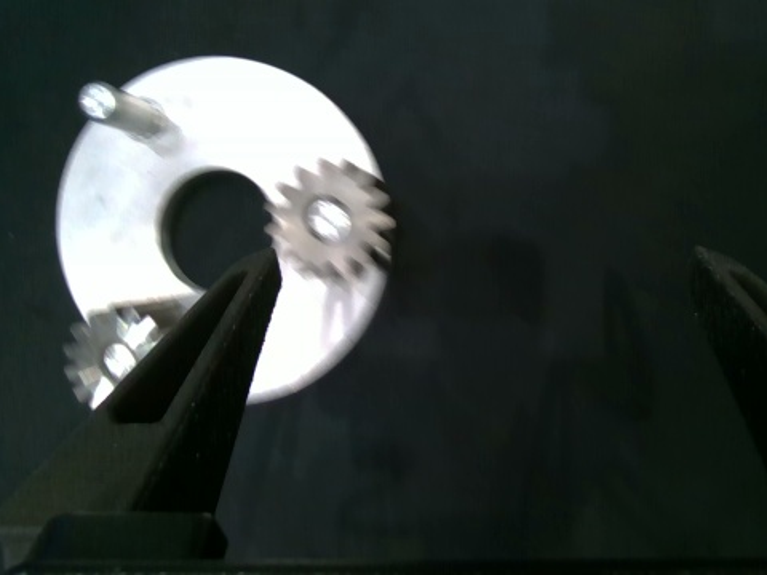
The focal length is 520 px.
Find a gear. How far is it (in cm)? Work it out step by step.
Location: (326, 229)
Endpoints: (269, 212), (390, 228)
Span in pixels = √((390 − 269)² + (228 − 212)²) = 122 px
Physical span ≈ 4.6 cm
Depth = focal length × physical span ÷ span in pixels = 520 × 4.6 ÷ 122 = 19.6 cm
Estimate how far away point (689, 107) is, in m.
0.189
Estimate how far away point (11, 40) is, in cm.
21.0
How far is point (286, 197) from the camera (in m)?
0.190
